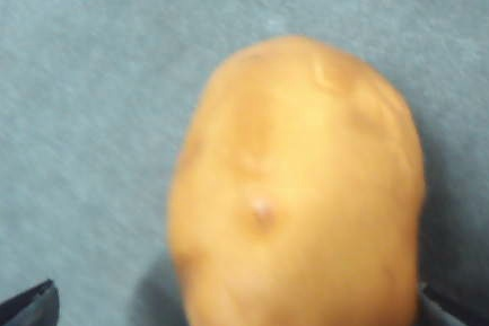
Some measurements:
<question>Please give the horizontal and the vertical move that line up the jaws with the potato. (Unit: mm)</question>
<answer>right by 11 mm; up by 36 mm</answer>
